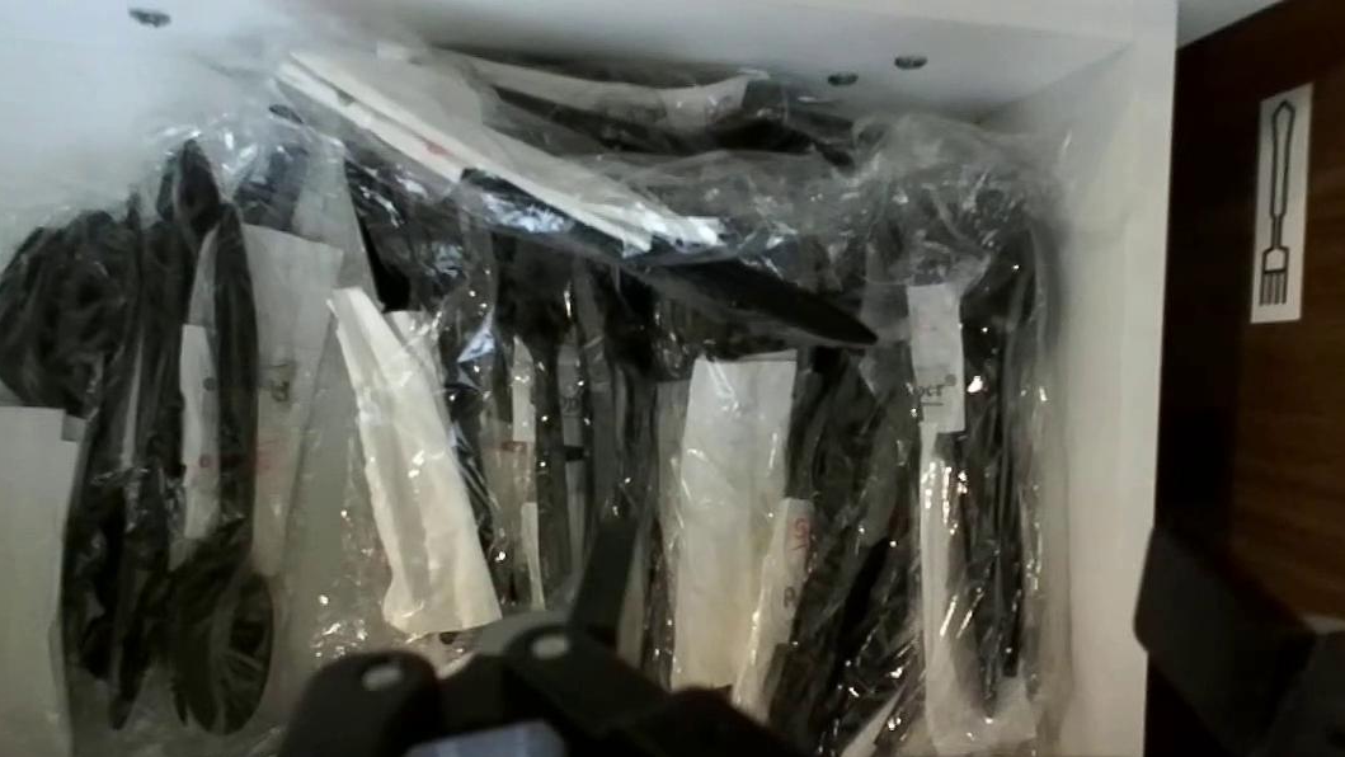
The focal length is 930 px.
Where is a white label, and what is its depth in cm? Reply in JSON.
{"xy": [1284, 109], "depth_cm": 30.0}
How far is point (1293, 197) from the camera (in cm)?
29.9
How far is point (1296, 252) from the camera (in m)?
0.298
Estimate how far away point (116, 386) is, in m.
0.256
